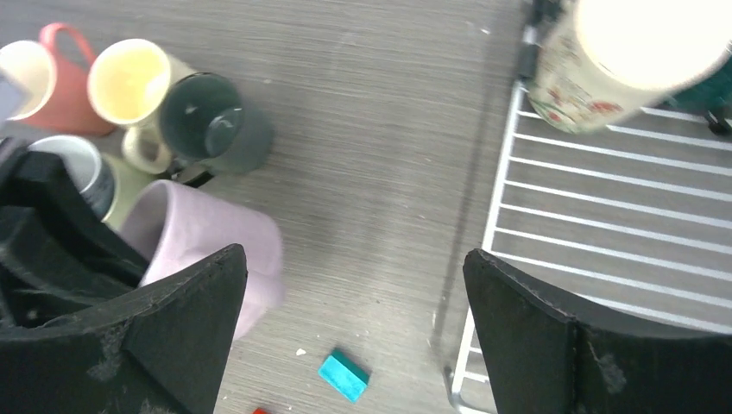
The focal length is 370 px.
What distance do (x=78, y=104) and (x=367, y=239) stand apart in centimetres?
35.0

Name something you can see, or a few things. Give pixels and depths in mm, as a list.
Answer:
- cream mug (604, 69): 255 mm

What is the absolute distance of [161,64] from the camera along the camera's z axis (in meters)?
0.380

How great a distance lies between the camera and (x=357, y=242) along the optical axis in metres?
0.421

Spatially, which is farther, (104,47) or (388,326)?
(104,47)

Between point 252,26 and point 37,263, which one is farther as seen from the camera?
point 252,26

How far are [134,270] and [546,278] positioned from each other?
0.374m

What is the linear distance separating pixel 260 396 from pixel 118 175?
11.13 inches

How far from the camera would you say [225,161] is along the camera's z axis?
1.245 feet

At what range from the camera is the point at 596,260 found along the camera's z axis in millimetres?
387

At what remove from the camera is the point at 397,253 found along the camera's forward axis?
0.414 m

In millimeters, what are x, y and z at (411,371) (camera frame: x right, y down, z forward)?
(54, 173, 403)

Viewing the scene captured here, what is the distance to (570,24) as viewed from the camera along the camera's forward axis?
268 mm

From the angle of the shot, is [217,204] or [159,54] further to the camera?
[159,54]

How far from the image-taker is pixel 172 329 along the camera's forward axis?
91 millimetres

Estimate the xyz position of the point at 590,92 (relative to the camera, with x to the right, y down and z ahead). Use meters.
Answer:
(0.174, -0.090, 0.281)

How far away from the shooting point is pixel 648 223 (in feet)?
1.256

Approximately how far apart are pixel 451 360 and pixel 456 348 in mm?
14
